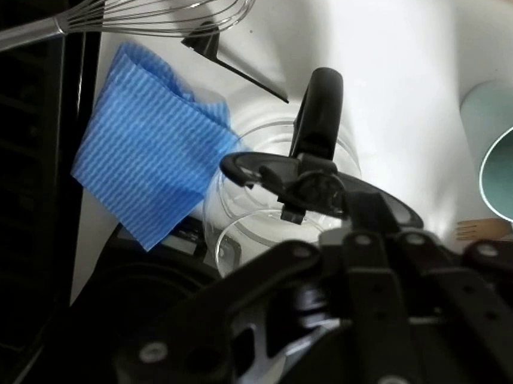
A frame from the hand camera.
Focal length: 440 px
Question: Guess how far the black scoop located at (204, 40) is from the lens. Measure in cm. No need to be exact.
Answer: 40

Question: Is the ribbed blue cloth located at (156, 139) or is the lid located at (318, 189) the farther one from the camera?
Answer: ribbed blue cloth

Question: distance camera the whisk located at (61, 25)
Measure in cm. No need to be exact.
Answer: 37

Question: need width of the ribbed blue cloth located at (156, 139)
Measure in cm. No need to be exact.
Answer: 15

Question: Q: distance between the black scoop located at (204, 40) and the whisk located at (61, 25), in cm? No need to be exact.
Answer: 12

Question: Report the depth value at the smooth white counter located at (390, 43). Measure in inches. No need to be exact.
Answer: 16

